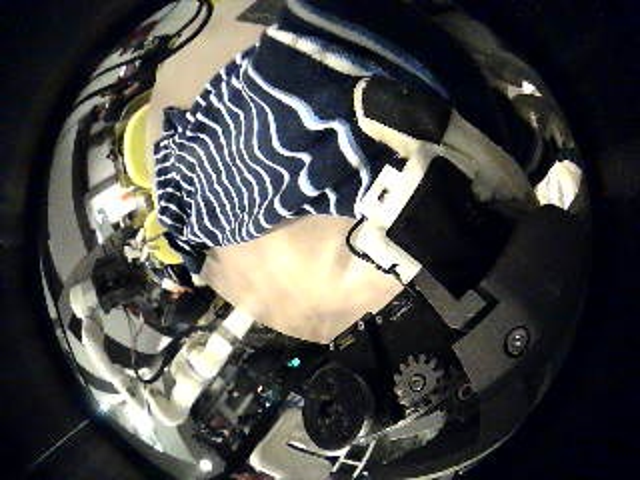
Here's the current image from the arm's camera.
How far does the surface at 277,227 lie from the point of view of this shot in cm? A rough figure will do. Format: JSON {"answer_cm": 19}
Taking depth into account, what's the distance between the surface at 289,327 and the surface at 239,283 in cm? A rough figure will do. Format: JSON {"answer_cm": 16}
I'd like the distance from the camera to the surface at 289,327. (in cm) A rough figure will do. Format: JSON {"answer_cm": 33}
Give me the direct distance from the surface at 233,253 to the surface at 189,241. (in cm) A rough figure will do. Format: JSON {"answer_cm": 9}
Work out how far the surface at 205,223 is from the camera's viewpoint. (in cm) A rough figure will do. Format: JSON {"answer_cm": 19}
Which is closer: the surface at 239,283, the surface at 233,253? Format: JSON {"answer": "surface at 233,253"}
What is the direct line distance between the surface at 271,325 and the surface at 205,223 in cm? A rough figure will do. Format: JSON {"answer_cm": 33}
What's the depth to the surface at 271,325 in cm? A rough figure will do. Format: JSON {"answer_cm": 38}
